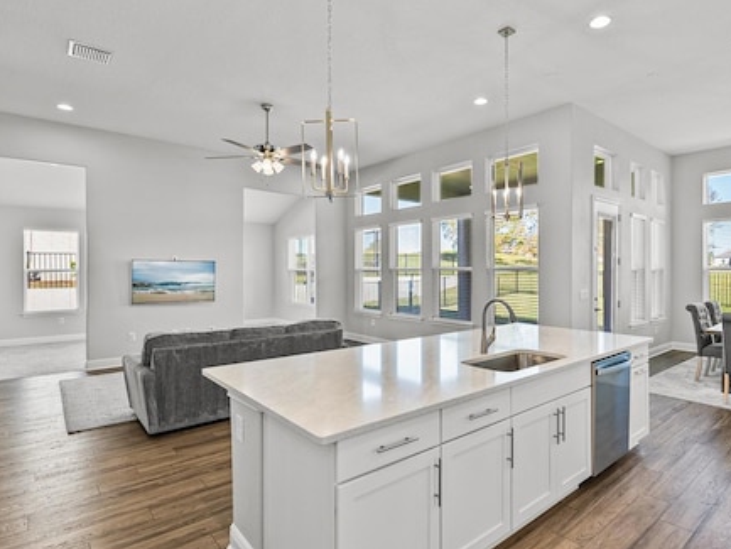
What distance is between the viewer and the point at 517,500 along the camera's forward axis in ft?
7.19

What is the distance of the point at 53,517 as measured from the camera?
2.68m

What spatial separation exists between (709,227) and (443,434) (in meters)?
7.81

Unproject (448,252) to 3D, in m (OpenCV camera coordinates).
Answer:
(1.42, -0.36, 7.15)

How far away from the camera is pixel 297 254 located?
1162cm

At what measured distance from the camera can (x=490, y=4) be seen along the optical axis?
3274 mm

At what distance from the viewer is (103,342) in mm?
6817

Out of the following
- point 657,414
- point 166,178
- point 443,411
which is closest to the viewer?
point 443,411

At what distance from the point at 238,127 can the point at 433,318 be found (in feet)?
13.8

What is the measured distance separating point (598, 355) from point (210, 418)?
3376 mm

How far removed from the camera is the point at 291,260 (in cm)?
1175

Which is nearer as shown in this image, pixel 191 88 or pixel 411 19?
pixel 411 19

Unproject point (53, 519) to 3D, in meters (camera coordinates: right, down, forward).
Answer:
(-1.78, 1.42, 2.66)

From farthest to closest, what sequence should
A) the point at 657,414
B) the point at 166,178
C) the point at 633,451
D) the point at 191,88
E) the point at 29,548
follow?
the point at 166,178 > the point at 191,88 > the point at 657,414 > the point at 633,451 > the point at 29,548

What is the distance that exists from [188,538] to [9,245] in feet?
28.4

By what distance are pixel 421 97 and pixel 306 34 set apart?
1.81m

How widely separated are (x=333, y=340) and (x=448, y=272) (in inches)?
118

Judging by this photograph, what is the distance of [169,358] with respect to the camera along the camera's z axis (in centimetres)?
390

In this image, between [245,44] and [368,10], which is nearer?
[368,10]

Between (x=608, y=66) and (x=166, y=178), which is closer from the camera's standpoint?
(x=608, y=66)

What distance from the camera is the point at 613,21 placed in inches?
135

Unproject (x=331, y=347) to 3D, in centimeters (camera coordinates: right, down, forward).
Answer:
(-34, 80, 482)

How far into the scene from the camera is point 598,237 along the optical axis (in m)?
5.59
